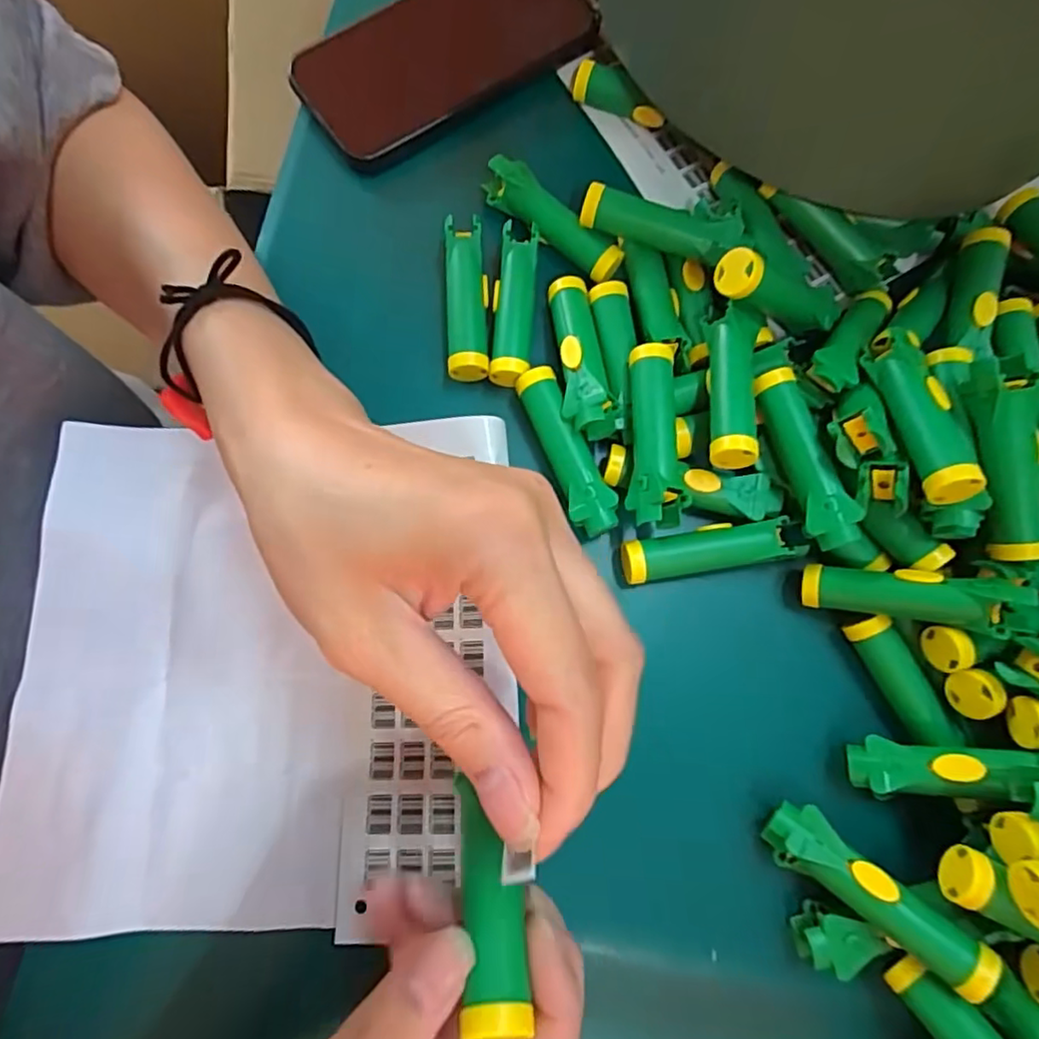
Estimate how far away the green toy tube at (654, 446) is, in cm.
27.3
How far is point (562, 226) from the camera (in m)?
0.299
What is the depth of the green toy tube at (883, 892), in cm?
23.5
